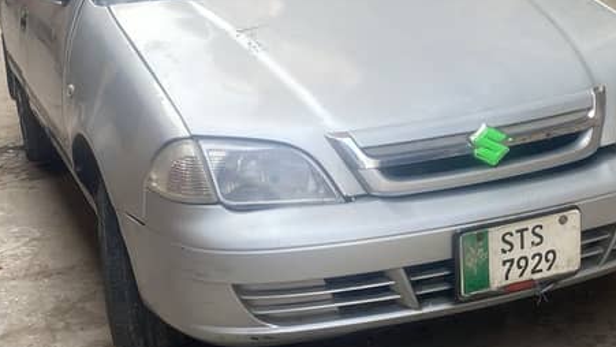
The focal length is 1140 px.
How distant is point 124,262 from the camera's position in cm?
335

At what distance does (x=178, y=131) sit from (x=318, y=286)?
0.52m

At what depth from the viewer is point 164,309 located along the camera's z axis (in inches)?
120

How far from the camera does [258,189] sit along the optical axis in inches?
113

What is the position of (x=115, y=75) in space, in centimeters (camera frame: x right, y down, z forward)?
(-53, -28, 331)

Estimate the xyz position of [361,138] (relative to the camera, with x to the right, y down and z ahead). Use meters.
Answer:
(0.13, -0.09, 2.86)

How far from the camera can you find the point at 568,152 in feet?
9.75

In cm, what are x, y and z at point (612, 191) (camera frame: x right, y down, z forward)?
(81, 5, 297)

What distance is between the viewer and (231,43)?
3307 millimetres

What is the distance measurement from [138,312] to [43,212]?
1.90 m

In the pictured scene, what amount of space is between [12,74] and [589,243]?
153 inches

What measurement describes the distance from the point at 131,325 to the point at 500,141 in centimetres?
121

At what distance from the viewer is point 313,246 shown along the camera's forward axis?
2.78 metres

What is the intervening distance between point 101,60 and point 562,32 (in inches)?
53.5

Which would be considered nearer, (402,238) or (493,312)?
(402,238)

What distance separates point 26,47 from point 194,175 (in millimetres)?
2185

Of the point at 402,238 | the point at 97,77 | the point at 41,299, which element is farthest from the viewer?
the point at 41,299

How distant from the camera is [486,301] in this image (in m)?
2.92

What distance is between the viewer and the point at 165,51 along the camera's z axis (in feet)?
10.8

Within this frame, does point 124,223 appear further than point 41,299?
No

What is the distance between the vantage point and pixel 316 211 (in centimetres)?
282

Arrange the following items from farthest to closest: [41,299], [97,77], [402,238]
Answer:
[41,299] > [97,77] > [402,238]

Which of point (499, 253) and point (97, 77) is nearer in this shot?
point (499, 253)
